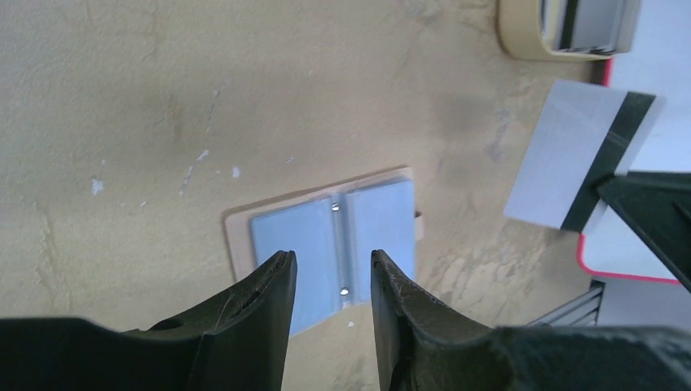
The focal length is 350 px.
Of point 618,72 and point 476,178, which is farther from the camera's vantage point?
point 618,72

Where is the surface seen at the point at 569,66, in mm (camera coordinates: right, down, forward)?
(267, -162, 423)

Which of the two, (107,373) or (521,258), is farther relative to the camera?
(521,258)

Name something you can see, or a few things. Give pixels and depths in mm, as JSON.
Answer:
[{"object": "beige oval tray", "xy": [513, 41], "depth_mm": 324}]

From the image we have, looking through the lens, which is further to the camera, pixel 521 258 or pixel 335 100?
pixel 521 258

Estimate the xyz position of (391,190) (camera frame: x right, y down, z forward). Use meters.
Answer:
(0.032, -0.007, 0.274)

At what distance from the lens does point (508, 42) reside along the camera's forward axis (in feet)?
1.08

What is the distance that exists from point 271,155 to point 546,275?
0.46 m

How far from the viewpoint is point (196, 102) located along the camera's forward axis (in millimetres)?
194

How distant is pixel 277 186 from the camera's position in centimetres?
23.3

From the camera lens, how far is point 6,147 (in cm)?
15.4

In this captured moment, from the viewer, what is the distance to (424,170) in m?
0.31

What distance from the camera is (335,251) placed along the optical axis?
264 mm

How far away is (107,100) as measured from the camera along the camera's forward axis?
6.73 inches

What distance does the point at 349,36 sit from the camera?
0.790ft

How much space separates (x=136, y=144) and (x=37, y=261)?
2.84 inches

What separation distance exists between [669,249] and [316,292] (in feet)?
0.72

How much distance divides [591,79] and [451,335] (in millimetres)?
532
